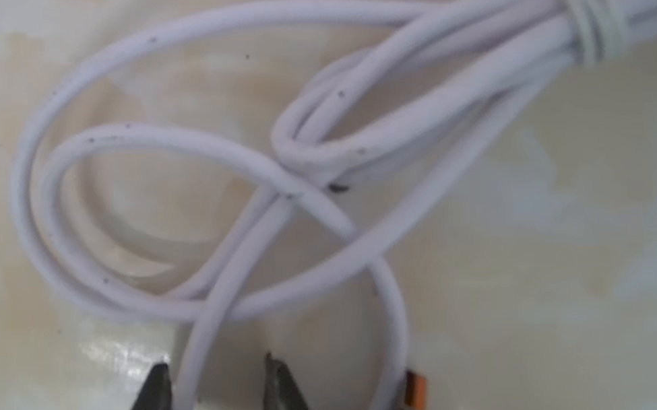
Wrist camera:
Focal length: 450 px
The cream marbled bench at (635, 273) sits 10.2 cm from the camera.
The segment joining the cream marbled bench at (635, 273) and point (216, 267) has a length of 7.8 cm.
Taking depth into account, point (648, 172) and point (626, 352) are 3.2 cm apart.
